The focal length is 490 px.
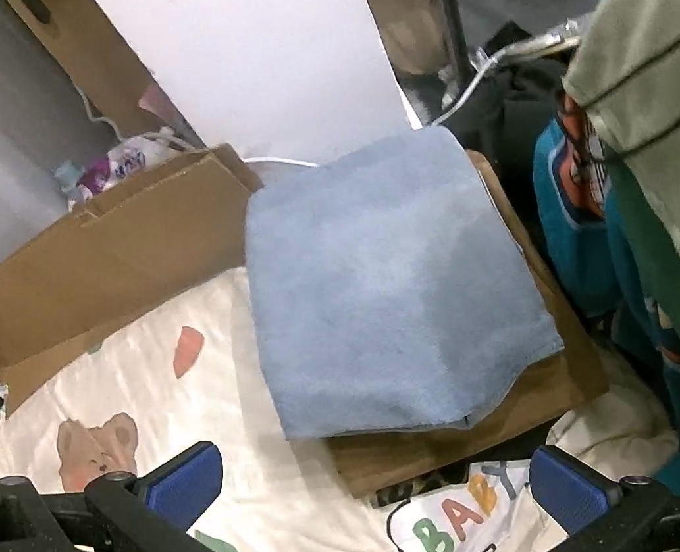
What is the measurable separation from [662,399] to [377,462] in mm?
286

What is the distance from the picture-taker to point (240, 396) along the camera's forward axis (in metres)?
0.590

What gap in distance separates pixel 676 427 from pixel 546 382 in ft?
0.461

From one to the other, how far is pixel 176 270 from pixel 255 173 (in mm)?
199

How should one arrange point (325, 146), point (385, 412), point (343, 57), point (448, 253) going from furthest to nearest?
1. point (325, 146)
2. point (343, 57)
3. point (448, 253)
4. point (385, 412)

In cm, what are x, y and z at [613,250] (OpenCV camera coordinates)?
(20.5, -2.4, 33.5)

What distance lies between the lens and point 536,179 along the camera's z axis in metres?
0.406

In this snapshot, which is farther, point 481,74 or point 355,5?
point 481,74

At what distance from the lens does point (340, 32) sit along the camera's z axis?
1.608ft

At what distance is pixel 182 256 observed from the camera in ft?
2.218

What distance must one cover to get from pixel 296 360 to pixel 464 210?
8.45 inches

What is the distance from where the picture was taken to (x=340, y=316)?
0.441 metres

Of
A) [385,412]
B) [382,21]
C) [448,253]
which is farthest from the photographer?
[382,21]

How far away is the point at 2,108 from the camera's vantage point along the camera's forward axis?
0.619 meters

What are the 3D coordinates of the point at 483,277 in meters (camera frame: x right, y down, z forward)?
(0.128, 0.000, 0.432)

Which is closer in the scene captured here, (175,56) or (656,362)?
(656,362)

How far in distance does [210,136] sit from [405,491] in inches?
17.55

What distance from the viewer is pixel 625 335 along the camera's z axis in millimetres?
418

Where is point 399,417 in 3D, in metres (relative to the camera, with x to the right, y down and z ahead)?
(0.046, 0.111, 0.377)

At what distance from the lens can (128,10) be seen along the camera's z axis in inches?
16.13

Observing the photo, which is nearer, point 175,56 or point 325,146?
point 175,56

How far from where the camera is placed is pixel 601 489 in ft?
0.258

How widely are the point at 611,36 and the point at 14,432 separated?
100.7cm
